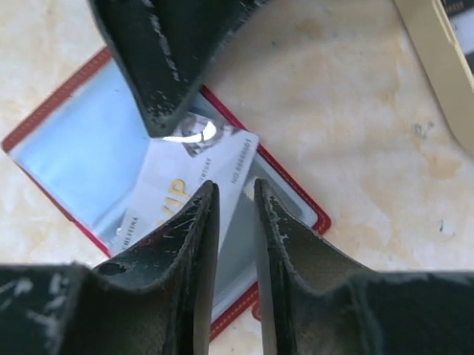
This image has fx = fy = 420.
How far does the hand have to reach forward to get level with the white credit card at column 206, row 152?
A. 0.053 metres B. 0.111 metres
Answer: A.
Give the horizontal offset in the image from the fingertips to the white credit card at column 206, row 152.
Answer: Left 0.018 metres.
